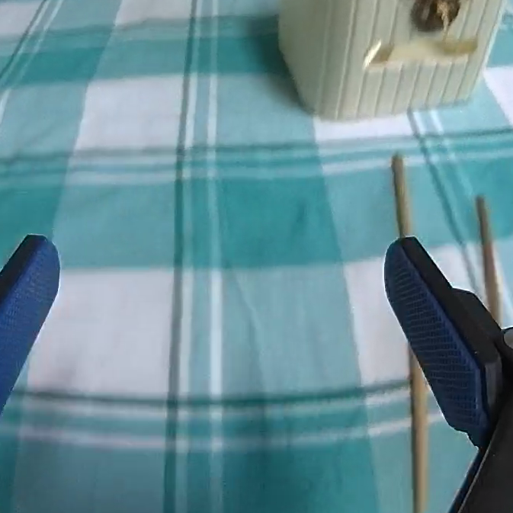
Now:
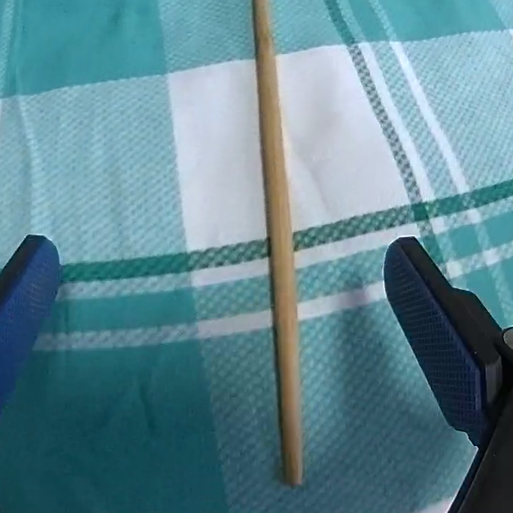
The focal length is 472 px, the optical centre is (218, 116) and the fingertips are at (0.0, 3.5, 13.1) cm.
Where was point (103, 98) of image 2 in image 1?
[300, 281]
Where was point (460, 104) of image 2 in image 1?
out of view
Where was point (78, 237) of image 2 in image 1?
[293, 377]
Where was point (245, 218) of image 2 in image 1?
[396, 362]
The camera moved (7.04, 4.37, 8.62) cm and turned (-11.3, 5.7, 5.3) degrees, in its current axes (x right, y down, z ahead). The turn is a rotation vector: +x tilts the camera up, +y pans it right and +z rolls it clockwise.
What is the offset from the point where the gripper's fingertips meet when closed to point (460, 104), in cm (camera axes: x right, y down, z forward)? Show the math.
Same point in image 1: out of view, so can't triangulate
Depth by eye ~ 17.2 cm
Right of the camera ~ 9.7 cm
Down from the camera ~ -0.5 cm
From the fingertips = (right, down, depth) - fingertips = (9.7, -0.5, 17.2) - (0.0, 3.5, 13.1) = (9.7, -4.0, 4.1) cm
Between the fingers? no
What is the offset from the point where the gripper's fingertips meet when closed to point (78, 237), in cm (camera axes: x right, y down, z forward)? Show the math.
Same point in image 1: (293, 377)
Lens distortion: too large to triangulate
Depth by eye ~ 14.5 cm
Right of the camera ~ -4.6 cm
Down from the camera ~ 3.9 cm
From the fingertips = (right, down, depth) - fingertips = (-4.6, 3.9, 14.5) - (0.0, 3.5, 13.1) = (-4.6, 0.4, 1.4) cm
Between the fingers? maybe
